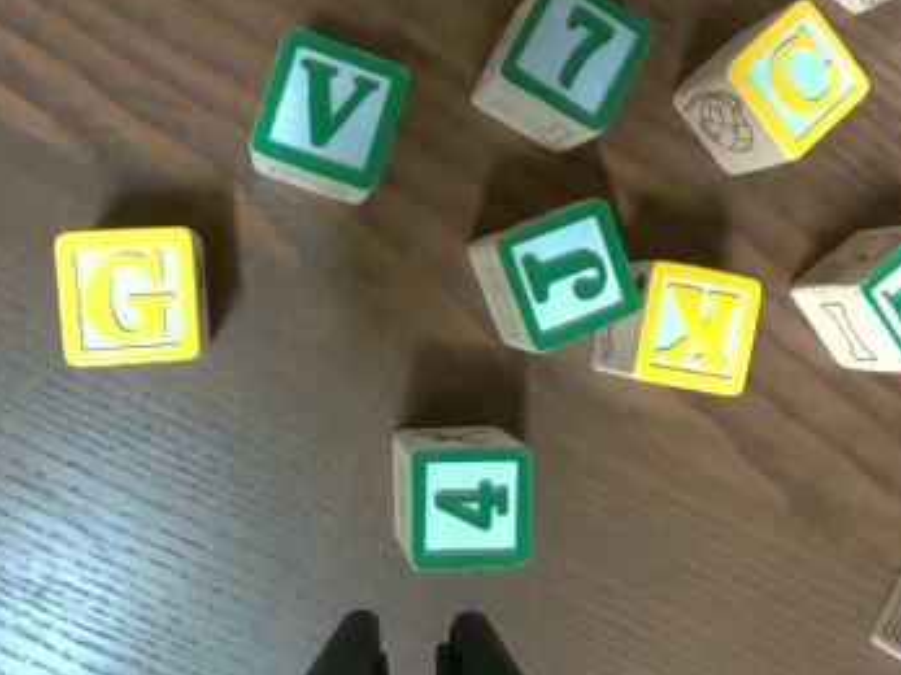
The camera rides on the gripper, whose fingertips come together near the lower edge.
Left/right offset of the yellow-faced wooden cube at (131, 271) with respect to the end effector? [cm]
left by 6.1cm
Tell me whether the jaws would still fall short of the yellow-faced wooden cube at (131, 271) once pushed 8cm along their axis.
yes
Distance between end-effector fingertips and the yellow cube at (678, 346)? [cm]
about 14.0cm
